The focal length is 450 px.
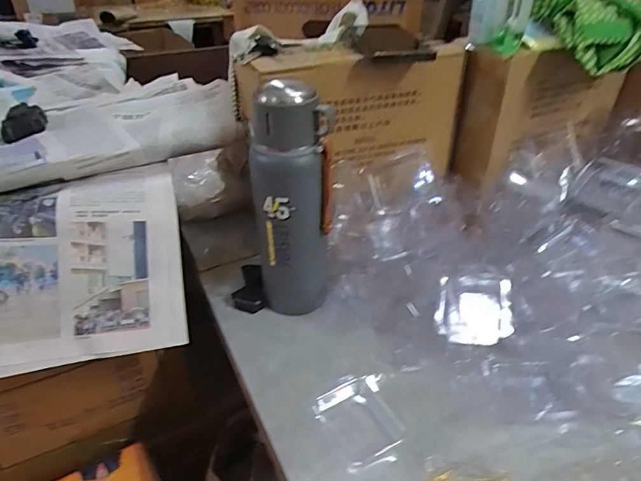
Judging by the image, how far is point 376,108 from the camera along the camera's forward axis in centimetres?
58.7

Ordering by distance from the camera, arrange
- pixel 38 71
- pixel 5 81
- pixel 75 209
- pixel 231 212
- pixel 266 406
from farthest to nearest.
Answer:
pixel 38 71, pixel 5 81, pixel 231 212, pixel 75 209, pixel 266 406

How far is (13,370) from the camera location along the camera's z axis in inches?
18.84

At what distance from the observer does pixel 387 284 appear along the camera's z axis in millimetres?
562

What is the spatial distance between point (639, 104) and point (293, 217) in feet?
1.934

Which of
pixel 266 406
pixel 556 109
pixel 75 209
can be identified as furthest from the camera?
pixel 556 109

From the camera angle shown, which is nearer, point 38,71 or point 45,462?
point 45,462

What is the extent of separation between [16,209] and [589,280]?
64.8 centimetres

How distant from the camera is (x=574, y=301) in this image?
0.500 m

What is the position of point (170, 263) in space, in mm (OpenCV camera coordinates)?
(-189, 29, 559)

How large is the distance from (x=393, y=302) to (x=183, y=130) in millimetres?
356

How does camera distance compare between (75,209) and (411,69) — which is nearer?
(75,209)

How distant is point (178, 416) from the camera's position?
82.5 centimetres

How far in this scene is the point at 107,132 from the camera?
1.963 ft

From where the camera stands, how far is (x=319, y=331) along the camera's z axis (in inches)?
21.30

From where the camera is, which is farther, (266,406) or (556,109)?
(556,109)

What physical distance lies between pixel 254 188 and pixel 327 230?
0.308ft

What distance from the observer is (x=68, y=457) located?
2.337 ft

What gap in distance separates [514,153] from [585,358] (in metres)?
0.311

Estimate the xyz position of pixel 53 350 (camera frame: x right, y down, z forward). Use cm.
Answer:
(-29.7, 12.2, 49.5)

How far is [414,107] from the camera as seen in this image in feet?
1.989

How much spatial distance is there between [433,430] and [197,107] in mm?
495

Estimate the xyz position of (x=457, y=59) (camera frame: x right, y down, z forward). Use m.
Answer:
(0.179, -0.236, 0.581)
